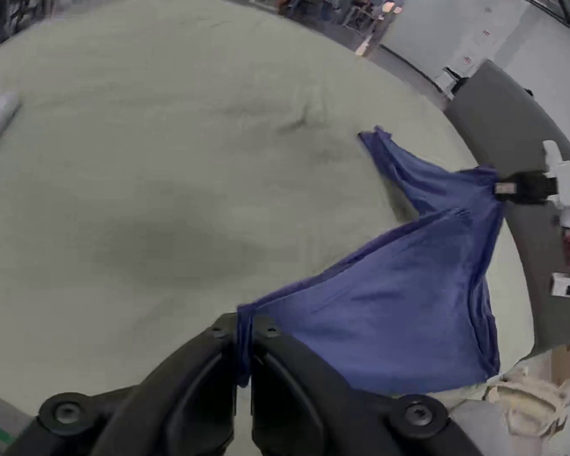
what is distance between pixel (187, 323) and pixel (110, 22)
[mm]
756 mm
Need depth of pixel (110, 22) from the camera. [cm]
36.8 cm
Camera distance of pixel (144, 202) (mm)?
230 mm
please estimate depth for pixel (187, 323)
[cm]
20.0 cm
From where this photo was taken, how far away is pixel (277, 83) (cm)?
46.8 cm
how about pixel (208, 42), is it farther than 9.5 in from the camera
Yes
